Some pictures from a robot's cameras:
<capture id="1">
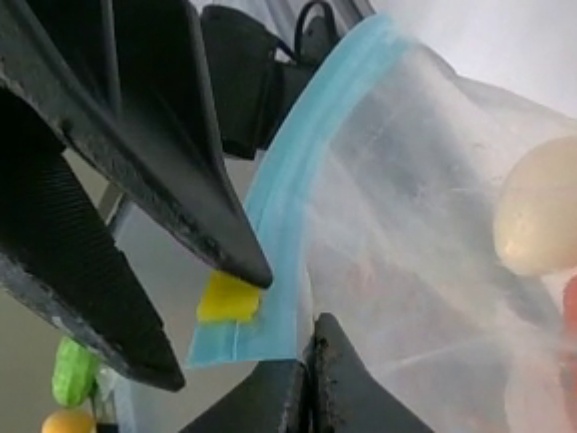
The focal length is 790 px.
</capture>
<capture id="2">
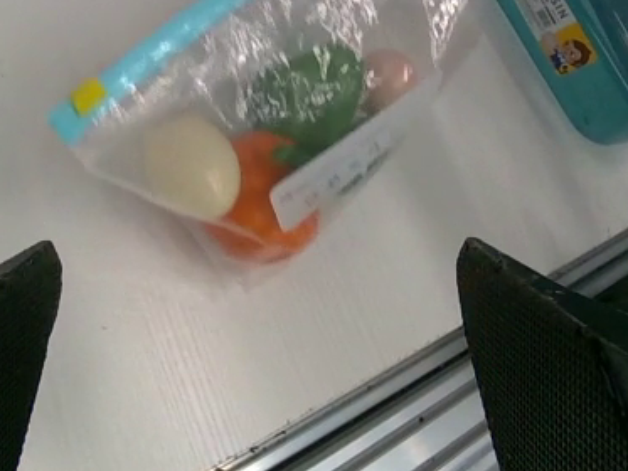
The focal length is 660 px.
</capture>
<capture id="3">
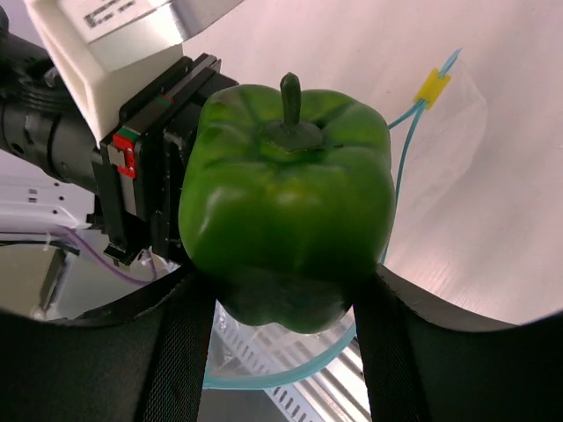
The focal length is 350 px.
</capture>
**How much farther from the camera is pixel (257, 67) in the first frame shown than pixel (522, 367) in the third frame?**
0.45m

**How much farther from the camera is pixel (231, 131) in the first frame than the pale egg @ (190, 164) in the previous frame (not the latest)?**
0.17m

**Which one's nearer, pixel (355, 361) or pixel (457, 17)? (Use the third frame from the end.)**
pixel (355, 361)

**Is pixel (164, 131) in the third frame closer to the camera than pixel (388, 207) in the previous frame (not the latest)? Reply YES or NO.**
YES

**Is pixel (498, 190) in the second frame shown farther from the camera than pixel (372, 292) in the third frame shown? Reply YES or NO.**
YES

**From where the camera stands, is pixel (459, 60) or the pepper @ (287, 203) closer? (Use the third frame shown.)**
the pepper @ (287, 203)

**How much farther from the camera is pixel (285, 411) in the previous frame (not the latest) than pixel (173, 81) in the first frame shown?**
0.28m

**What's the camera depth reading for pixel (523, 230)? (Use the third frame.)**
approximately 0.30m

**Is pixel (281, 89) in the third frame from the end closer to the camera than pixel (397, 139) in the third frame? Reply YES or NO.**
NO

